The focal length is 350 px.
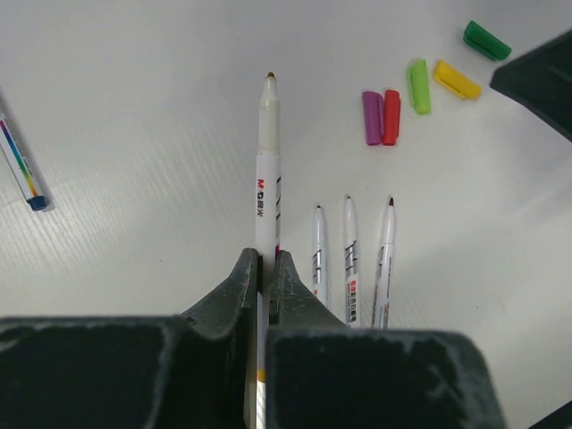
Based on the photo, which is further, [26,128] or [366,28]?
[366,28]

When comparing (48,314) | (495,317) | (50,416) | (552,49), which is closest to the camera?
(50,416)

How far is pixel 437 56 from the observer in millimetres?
285

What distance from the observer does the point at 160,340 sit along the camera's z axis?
0.034 m

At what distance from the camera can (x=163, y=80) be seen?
0.257m

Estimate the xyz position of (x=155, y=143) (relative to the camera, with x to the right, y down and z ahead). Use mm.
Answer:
(-94, -53, 253)

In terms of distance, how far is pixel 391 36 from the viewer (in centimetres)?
28.1

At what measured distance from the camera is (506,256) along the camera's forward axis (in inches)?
11.05

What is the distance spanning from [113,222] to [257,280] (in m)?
0.181

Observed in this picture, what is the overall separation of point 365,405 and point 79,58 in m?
0.301

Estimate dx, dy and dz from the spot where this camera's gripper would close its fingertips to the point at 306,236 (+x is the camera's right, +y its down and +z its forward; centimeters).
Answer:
(1.5, -0.4, 11.3)

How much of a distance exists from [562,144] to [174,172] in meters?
0.319

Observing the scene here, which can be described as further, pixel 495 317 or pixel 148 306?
pixel 495 317

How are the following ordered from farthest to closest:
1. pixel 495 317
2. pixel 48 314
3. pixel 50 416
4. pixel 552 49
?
pixel 495 317 → pixel 48 314 → pixel 552 49 → pixel 50 416

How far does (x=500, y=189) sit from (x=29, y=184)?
353mm

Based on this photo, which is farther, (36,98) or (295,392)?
(36,98)

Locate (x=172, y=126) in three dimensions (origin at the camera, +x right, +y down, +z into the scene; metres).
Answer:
(-0.082, -0.066, 0.256)

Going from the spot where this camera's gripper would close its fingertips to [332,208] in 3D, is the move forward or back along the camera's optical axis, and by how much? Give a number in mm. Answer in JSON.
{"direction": "forward", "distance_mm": 116}

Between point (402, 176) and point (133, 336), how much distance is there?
26.7 centimetres

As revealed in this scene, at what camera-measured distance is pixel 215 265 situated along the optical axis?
9.95 inches

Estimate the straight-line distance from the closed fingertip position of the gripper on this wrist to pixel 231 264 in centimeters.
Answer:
11.3

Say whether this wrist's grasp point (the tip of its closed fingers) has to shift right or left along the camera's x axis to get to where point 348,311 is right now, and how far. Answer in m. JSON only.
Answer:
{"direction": "right", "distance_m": 0.045}

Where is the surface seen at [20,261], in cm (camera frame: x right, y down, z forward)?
(-18.2, 3.1, 23.7)

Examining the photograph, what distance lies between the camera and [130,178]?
0.250 metres

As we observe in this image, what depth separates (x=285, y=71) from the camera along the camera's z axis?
0.268 meters

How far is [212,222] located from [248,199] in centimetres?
3.1

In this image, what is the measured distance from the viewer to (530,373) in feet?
0.909
